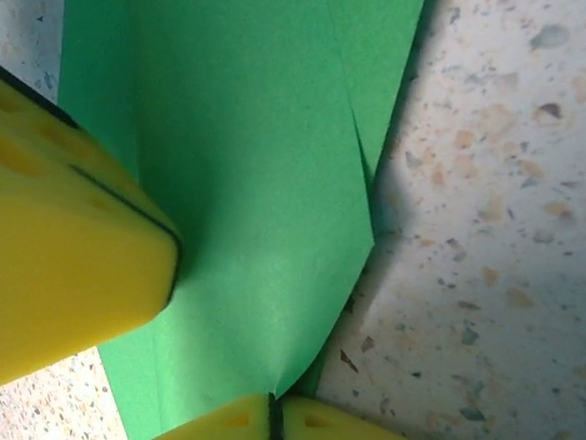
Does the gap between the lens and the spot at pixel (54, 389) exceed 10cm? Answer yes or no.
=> yes
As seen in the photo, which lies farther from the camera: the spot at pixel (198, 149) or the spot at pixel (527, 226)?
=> the spot at pixel (198, 149)
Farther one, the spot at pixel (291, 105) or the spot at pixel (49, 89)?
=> the spot at pixel (49, 89)
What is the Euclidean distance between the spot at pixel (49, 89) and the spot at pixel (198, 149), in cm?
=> 6.8cm
